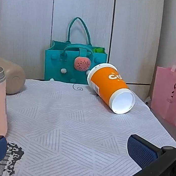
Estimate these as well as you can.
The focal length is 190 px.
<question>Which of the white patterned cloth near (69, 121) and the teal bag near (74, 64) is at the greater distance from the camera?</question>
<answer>teal bag</answer>
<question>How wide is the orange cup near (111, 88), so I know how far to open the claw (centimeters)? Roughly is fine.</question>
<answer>7</answer>
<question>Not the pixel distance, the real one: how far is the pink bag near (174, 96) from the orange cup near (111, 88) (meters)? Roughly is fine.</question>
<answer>0.62</answer>
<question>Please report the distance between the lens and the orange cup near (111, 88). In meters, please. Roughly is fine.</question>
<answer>0.42</answer>
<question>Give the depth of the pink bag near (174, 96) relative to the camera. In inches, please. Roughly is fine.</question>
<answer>33</answer>
